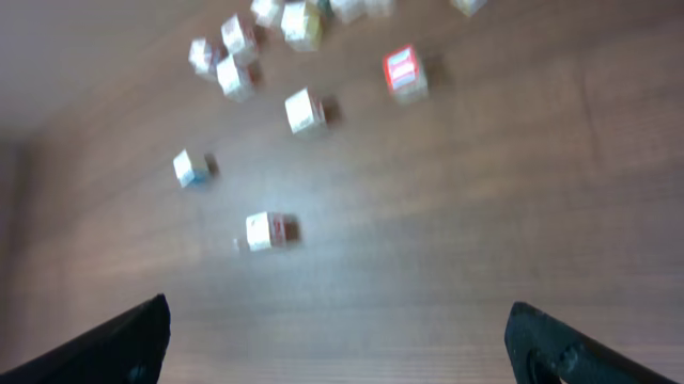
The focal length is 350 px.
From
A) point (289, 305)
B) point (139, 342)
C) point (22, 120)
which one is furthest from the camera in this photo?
point (22, 120)

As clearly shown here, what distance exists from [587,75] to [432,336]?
9.62 inches

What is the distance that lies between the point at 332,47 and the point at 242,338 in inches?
13.97

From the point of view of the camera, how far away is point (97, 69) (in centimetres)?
63.9

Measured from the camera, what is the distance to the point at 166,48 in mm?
589

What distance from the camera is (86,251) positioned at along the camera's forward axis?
2.022 feet

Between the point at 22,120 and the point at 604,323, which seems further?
the point at 22,120

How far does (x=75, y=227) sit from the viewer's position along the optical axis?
25.63 inches

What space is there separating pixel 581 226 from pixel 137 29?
26.02 inches

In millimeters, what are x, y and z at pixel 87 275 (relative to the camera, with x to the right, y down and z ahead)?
(-440, 148, 600)

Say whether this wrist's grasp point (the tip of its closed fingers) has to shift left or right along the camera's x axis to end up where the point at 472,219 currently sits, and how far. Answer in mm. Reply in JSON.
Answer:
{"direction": "right", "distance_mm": 114}

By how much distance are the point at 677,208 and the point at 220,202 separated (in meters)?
0.444

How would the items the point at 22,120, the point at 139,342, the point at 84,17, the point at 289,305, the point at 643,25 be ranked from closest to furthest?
1. the point at 139,342
2. the point at 643,25
3. the point at 289,305
4. the point at 84,17
5. the point at 22,120

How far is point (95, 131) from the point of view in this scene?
670 millimetres

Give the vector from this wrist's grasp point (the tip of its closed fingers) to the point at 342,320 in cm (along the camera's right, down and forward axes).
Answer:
(0.4, 9.2, 24.5)

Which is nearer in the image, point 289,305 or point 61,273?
point 289,305

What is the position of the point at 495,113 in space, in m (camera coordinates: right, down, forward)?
(0.135, -0.067, 0.297)

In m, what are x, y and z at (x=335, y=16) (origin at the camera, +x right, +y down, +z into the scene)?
(-0.004, -0.206, 0.407)

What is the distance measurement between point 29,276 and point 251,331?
2.078 ft

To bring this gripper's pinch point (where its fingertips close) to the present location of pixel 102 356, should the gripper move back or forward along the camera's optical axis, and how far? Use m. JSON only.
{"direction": "back", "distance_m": 0.026}

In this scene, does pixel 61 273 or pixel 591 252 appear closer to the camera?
pixel 591 252

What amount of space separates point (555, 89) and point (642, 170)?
86 millimetres

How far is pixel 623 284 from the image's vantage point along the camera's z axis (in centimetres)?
23.6

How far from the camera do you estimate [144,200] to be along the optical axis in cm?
54.7

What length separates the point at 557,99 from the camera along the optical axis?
0.274 m

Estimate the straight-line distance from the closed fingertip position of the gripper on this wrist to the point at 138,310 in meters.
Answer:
0.050

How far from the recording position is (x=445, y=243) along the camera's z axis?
11.90 inches
